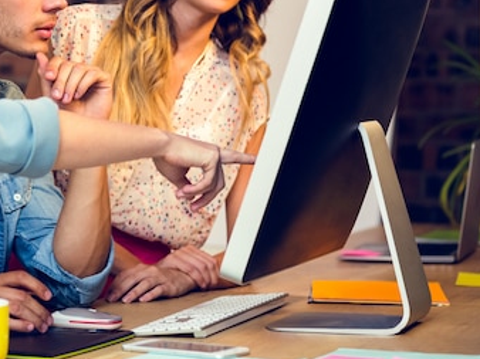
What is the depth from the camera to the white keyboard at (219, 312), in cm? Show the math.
Edge pixels: (132, 331), (288, 294)
Actual span parallel to the image plane ≈ 23.4 cm
Span in the image = sqrt((288 - 132)^2 + (331 - 294)^2) = 160 px
Focal length ≈ 1310 px
Distance from the camera = focal length * actual span / span in the image = 1310 * 23.4 / 160 = 191.6 cm
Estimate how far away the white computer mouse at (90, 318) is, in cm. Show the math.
Edge pixels: (51, 316), (122, 320)
Actual span parallel to the image plane ≈ 10.0 cm
Span in the image = sqrt((122 - 51)^2 + (320 - 316)^2) = 71 px
Distance from the camera = focal length * actual span / span in the image = 1310 * 10.0 / 71 = 184.5 cm
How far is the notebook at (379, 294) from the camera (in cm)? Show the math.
Edge pixels: (309, 292), (445, 293)
Actual span parallel to the image plane ≈ 22.2 cm
Span in the image = sqrt((445 - 309)^2 + (293 - 292)^2) = 136 px
Distance from the camera = focal length * actual span / span in the image = 1310 * 22.2 / 136 = 213.8 cm
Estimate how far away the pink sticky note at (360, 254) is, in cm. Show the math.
Edge pixels: (340, 255), (380, 253)
Actual span parallel to the image plane ≈ 8.1 cm
Span in the image = sqrt((380 - 340)^2 + (255 - 253)^2) = 40 px
Distance from the camera = focal length * actual span / span in the image = 1310 * 8.1 / 40 = 265.3 cm
